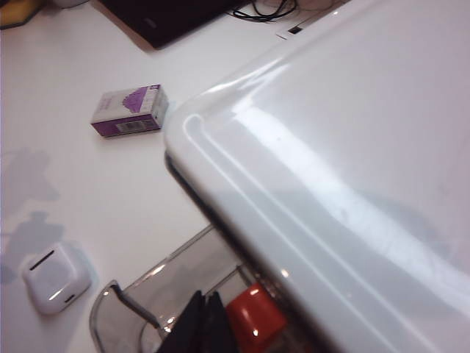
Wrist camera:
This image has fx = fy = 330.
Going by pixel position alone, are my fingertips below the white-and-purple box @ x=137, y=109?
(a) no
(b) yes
(b) yes
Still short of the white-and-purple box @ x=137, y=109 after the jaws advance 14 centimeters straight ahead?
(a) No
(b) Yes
(b) Yes
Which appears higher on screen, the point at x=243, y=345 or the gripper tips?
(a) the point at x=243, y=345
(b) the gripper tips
(b) the gripper tips
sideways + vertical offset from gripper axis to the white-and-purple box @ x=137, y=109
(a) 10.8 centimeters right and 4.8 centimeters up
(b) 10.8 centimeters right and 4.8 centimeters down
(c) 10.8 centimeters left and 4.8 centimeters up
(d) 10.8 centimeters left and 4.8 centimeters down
(d) 10.8 centimeters left and 4.8 centimeters down
